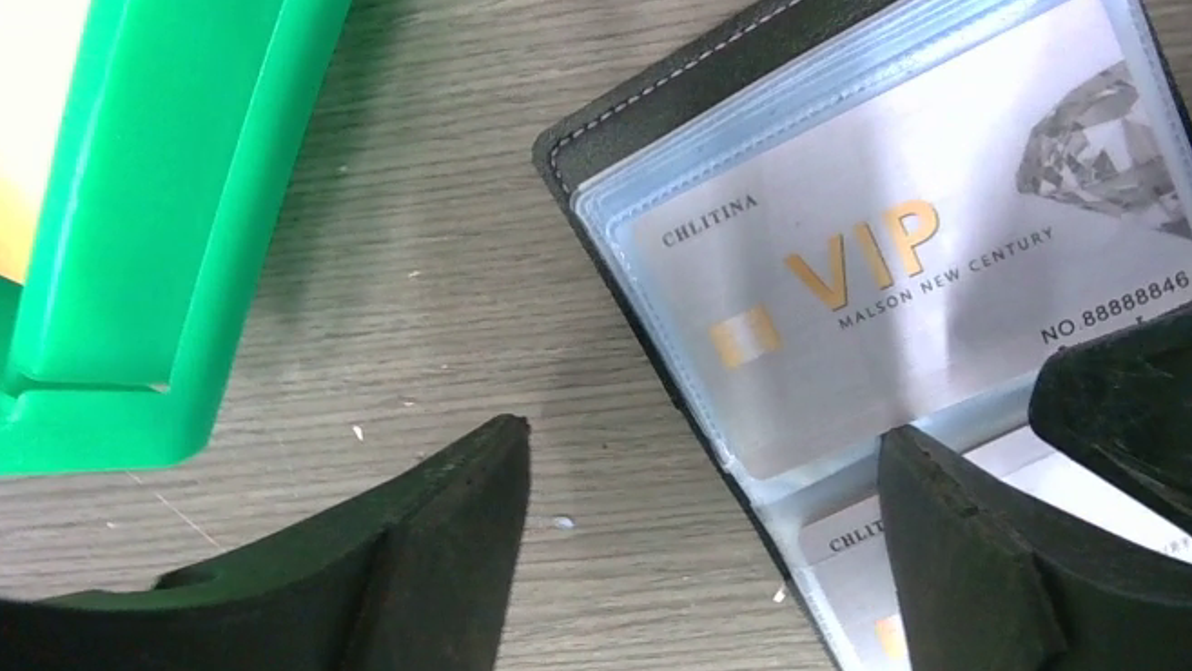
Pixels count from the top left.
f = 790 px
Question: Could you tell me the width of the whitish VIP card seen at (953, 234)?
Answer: 5.5 centimeters.

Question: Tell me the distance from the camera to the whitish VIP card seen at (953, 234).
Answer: 13.5 centimeters.

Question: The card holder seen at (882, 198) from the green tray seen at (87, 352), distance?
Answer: 12.7 centimeters.

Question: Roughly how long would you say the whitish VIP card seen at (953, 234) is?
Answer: 8.9 centimeters.

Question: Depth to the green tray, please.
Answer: 11.7 centimeters.

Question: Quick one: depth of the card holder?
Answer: 13.4 centimeters.

